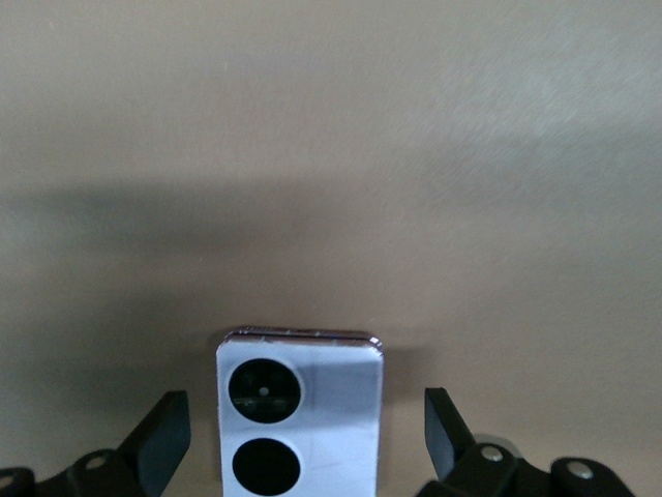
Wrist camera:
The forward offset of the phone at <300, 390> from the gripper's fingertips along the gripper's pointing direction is 0.006 m.
